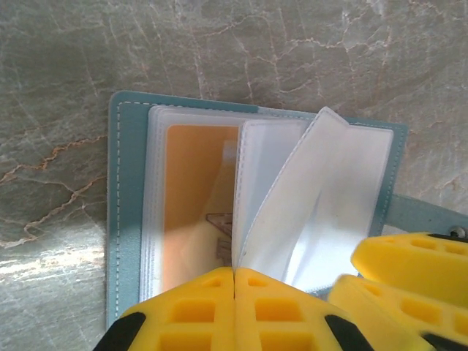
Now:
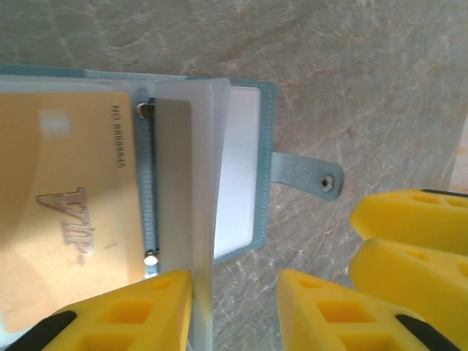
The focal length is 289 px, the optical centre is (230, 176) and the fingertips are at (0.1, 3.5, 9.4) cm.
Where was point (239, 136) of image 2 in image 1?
[367, 175]
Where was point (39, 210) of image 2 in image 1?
[206, 225]
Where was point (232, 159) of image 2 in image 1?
[358, 197]
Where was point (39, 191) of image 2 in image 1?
[210, 209]
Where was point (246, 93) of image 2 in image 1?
[380, 135]
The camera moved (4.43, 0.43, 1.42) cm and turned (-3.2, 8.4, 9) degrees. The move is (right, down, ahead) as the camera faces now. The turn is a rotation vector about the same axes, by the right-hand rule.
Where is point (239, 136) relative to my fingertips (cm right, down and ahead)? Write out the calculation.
In image 1: (367, 175)
Lens distortion: small
Corrected for the turn = (367, 175) rotated by (3.2, -8.4, -9) degrees = (316, 142)
Parallax in x = 316 − 239 = 77 px
Pixels from centre = 316 − 230 = 86 px
Depth = (focal length × move right − pixels from centre × move ahead) ÷ parallax = (289 × 4.43 − 86 × 1.42) ÷ 77 = (1280.27 − 122.12) ÷ 77 = 1158.15 ÷ 77 = 15.0 cm
Right of the camera = (x − centre x) × depth ÷ focal length = (239 − 230) × 15.0 ÷ 289 = 0.5 cm
Down from the camera = (y − centre y) × depth ÷ focal length = (136 − 176) × 15.0 ÷ 289 = -2.1 cm
Offset = (right, down, depth) − fingertips = (0.5, -2.1, 15.0) − (0.1, 3.5, 9.4) = (0.4, -5.6, 5.6) cm
Between the fingers? no
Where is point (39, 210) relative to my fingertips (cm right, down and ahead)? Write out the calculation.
In image 1: (206, 225)
Lens distortion: small
Corrected for the turn = (206, 225) rotated by (3.2, -8.4, -9) degrees = (170, 216)
Parallax in x = 170 − 39 = 131 px
Pixels from centre = 170 − 230 = -60 px
Depth = (focal length × move right − pixels from centre × move ahead) ÷ parallax = (289 × 4.43 − (-60) × 1.42) ÷ 131 = (1280.27 − (-85.2)) ÷ 131 = 1365.47 ÷ 131 = 10.4 cm
Right of the camera = (x − centre x) × depth ÷ focal length = (39 − 230) × 10.4 ÷ 289 = -6.9 cm
Down from the camera = (y − centre y) × depth ÷ focal length = (210 − 176) × 10.4 ÷ 289 = 1.2 cm
Offset = (right, down, depth) − fingertips = (-6.9, 1.2, 10.4) − (0.1, 3.5, 9.4) = (-7.0, -2.3, 1.0) cm
Between the fingers? no
